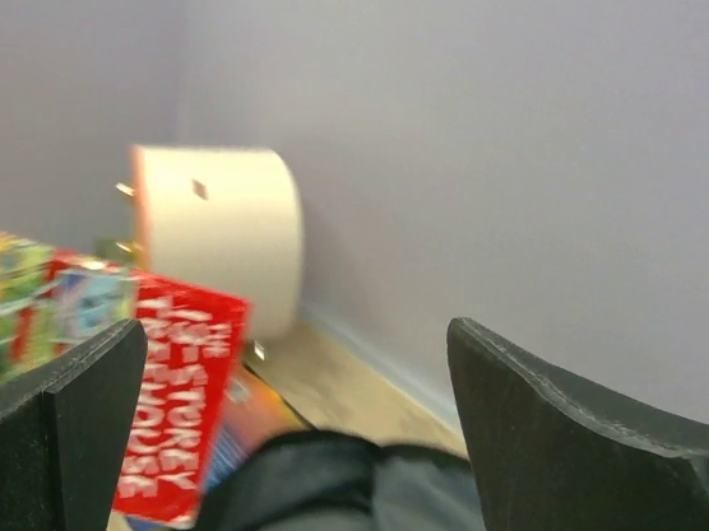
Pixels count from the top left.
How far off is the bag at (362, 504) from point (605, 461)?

50.9cm.

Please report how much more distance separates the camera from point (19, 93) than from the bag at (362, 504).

15.9cm.

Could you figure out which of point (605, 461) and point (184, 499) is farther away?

Point (184, 499).

